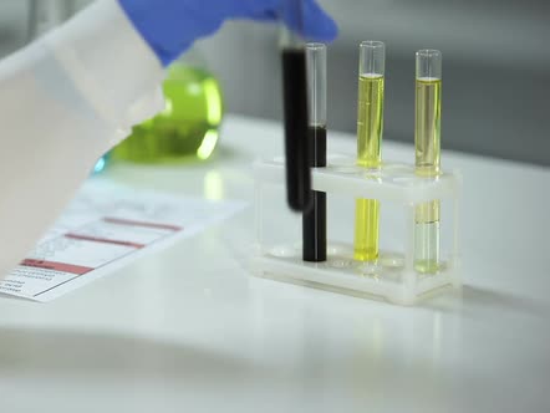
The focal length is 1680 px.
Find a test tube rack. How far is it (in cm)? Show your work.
Location: (340, 255)
Edges: (258, 225), (457, 240)
Size in pixels = √((457 − 258)² + (240 − 225)²) = 200 px
Physical size ≈ 13.0 cm
Distance from the camera = focal length × physical size / size in pixels = 1680 × 13.0 / 200 = 109.2 cm
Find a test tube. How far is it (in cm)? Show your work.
Location: (427, 157)
Edges: (427, 50), (427, 271)
Size in pixels = 271 − 50 = 221 px
Physical size ≈ 14.3 cm
Distance from the camera = focal length × physical size / size in pixels = 1680 × 14.3 / 221 = 108.7 cm
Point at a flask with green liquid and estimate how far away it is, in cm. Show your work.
Location: (179, 118)
Edges: (146, 162), (213, 75)
Size in pixels = √((213 − 146)² + (162 − 75)²) = 110 px
Physical size ≈ 9.3 cm
Distance from the camera = focal length × physical size / size in pixels = 1680 × 9.3 / 110 = 142.0 cm
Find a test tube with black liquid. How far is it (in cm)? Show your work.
Location: (315, 153)
Edges: (315, 260), (317, 44)
Size in pixels = √((317 − 315)² + (260 − 44)²) = 216 px
Physical size ≈ 14.2 cm
Distance from the camera = focal length × physical size / size in pixels = 1680 × 14.2 / 216 = 110.4 cm
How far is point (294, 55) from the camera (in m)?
0.91
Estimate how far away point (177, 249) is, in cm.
120.7
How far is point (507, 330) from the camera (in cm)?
104.3
